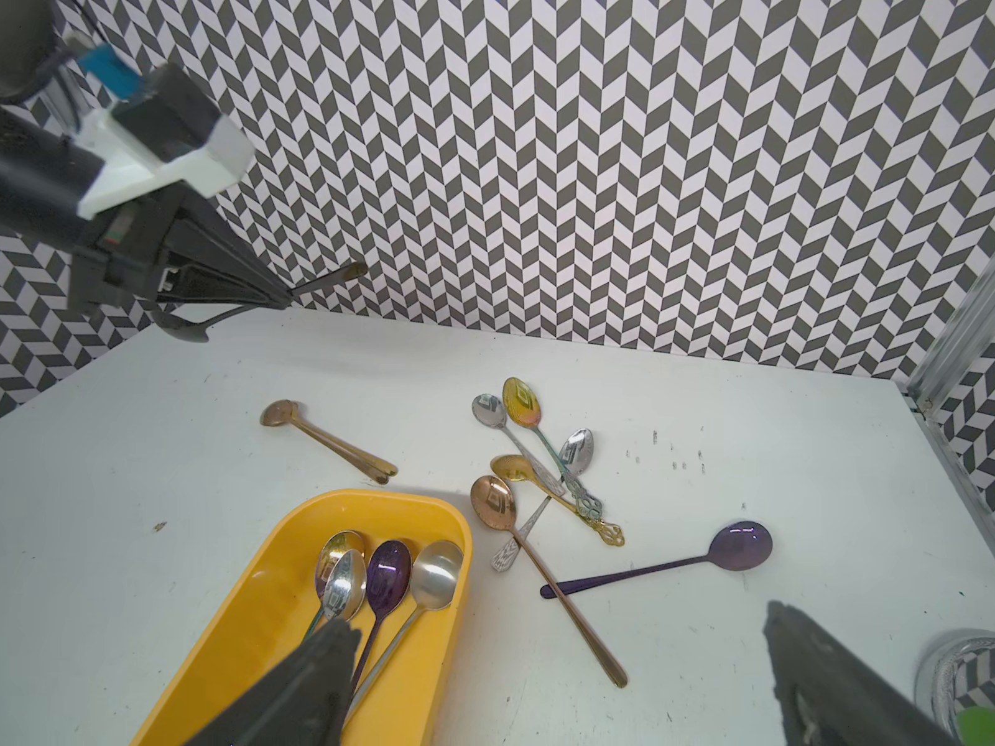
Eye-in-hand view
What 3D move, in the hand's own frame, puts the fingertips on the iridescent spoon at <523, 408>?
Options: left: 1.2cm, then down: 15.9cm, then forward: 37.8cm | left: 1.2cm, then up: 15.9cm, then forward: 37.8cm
left: 1.2cm, then down: 15.9cm, then forward: 37.8cm
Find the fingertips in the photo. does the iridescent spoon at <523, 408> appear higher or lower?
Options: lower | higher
higher
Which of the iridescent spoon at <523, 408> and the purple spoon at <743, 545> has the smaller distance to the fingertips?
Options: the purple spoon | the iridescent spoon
the purple spoon
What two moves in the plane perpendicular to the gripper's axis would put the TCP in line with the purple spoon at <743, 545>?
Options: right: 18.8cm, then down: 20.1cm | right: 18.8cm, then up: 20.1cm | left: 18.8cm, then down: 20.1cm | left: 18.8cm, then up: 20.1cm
right: 18.8cm, then down: 20.1cm
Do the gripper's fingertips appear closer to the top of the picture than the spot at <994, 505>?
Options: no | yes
no
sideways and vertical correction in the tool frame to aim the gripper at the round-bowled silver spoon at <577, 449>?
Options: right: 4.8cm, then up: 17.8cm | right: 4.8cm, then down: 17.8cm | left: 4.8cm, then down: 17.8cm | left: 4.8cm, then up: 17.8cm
right: 4.8cm, then down: 17.8cm
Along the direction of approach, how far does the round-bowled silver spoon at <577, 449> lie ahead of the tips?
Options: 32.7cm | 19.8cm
32.7cm
